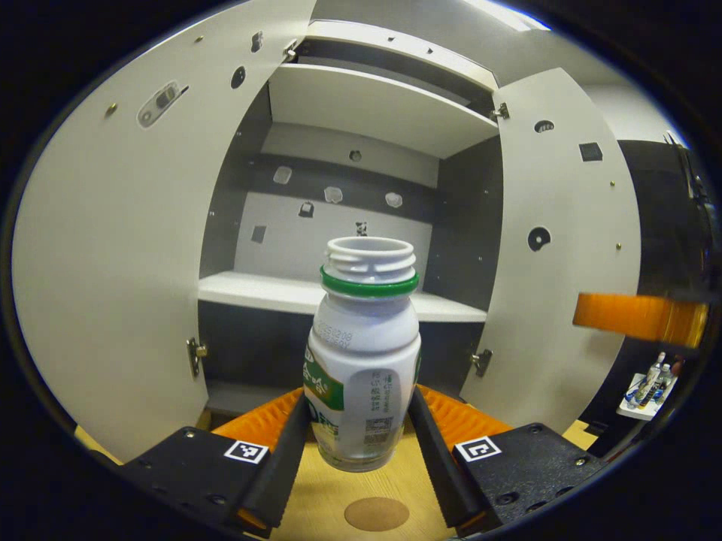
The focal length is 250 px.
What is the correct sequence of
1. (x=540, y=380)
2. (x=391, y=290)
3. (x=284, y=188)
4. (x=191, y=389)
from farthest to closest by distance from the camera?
(x=284, y=188) > (x=540, y=380) > (x=191, y=389) > (x=391, y=290)

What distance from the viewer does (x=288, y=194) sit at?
0.531 meters

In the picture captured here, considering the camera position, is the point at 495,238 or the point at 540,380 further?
the point at 495,238

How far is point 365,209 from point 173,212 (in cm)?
48.0

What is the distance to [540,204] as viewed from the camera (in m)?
0.292

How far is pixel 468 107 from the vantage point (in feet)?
1.510

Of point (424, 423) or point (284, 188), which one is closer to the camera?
point (424, 423)

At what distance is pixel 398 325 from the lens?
85 millimetres

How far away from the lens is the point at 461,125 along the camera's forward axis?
0.405m

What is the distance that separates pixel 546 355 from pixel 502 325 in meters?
0.109

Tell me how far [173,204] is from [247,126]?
0.287 metres

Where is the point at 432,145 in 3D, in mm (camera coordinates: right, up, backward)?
(189, 380, -542)

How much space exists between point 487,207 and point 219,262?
0.542 meters

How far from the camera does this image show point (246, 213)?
504mm

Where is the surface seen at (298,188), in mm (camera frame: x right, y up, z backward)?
(-149, 224, -536)

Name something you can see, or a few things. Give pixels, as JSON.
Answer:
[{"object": "cabinet", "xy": [283, 294]}]

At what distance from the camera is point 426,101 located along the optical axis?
1.152ft

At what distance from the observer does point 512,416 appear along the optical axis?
0.256 m
